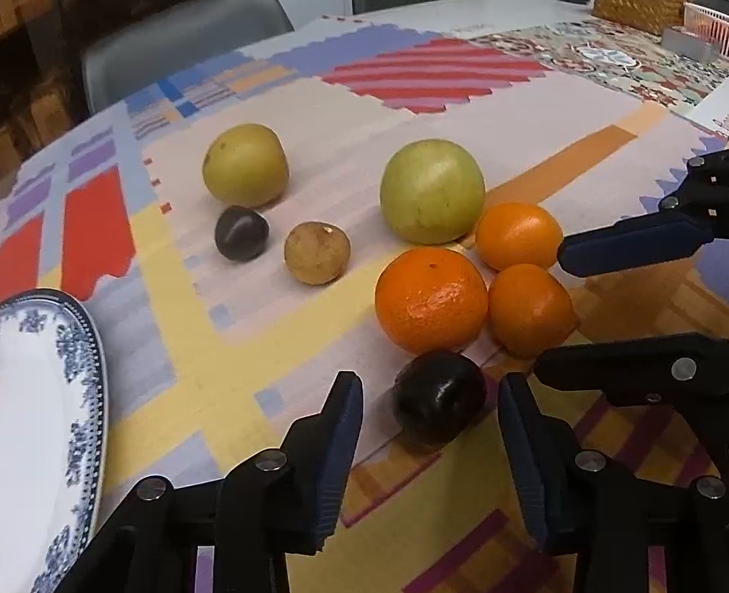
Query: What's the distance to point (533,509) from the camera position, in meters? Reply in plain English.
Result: From the lens, point (533,509) is about 0.07 meters away.
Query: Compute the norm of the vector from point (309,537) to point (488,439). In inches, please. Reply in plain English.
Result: Point (309,537) and point (488,439) sit about 3 inches from each other.
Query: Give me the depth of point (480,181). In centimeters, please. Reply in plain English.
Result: Measured from the camera, point (480,181) is 18 centimeters away.
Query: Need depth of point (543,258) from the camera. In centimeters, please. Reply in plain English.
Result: From the viewpoint of this photo, point (543,258) is 16 centimeters away.
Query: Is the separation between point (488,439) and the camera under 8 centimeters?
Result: No
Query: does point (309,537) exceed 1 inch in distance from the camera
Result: Yes
